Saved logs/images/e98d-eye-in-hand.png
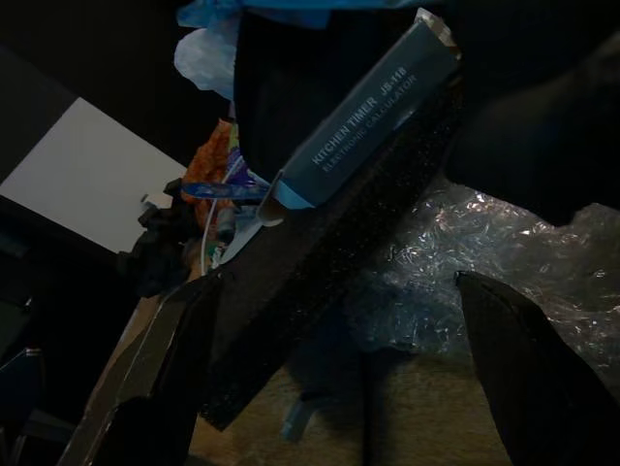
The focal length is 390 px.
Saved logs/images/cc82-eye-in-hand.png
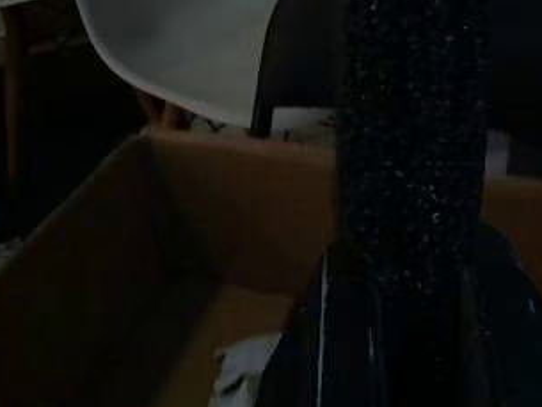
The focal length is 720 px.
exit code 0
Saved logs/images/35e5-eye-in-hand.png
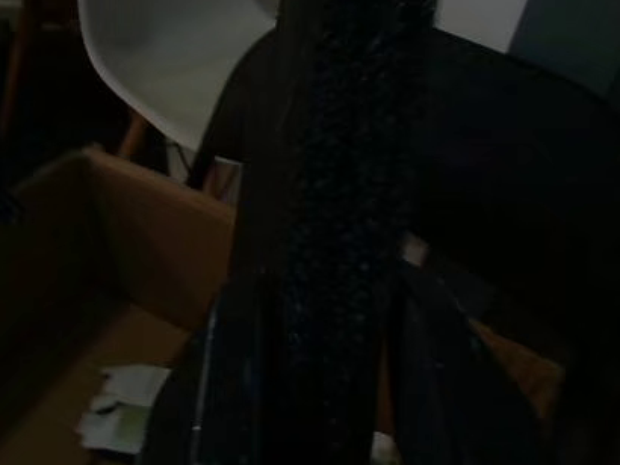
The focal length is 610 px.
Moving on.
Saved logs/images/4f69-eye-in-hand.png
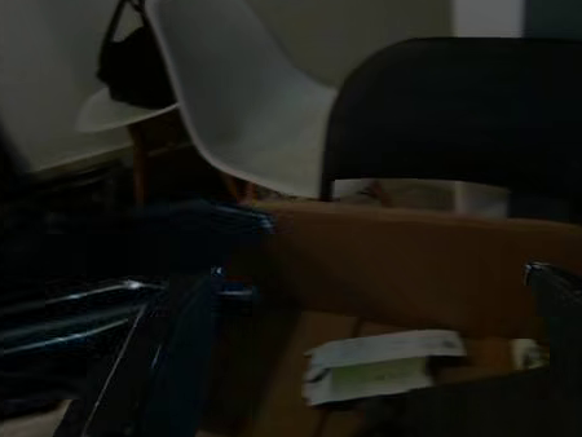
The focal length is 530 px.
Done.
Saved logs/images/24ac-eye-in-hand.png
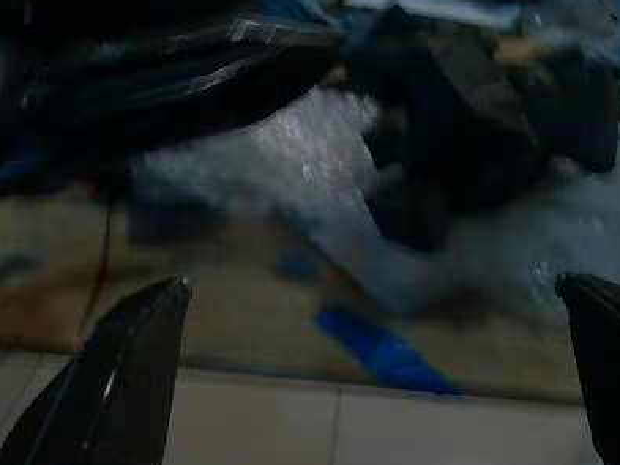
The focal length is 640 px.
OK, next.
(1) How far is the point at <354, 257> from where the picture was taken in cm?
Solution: Roughly 30.4 cm from the viewpoint.
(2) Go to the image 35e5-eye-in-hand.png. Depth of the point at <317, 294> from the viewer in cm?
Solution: About 8.3 cm from the camera.
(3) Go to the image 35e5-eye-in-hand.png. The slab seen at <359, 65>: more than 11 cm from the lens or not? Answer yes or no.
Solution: No.
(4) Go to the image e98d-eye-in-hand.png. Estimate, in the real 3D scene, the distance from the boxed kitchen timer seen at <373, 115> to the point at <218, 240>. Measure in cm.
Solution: Somewhere around 34.2 cm.
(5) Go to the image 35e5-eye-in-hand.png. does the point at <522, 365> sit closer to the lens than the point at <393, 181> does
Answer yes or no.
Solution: No.
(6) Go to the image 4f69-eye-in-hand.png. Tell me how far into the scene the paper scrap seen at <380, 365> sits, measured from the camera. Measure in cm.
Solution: Maybe 57.5 cm.
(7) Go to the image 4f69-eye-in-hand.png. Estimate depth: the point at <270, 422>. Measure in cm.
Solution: Its depth is about 57.3 cm.
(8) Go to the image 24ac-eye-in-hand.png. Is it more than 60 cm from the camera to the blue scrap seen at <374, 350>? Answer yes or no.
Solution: No.
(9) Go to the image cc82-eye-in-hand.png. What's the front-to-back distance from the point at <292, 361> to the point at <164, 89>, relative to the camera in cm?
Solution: Estimated 93.4 cm.
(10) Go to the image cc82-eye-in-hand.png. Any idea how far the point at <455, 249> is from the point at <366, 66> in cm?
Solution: Close to 2.4 cm.
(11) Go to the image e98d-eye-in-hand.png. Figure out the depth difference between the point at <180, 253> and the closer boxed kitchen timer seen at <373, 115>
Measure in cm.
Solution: 44.8 cm farther.
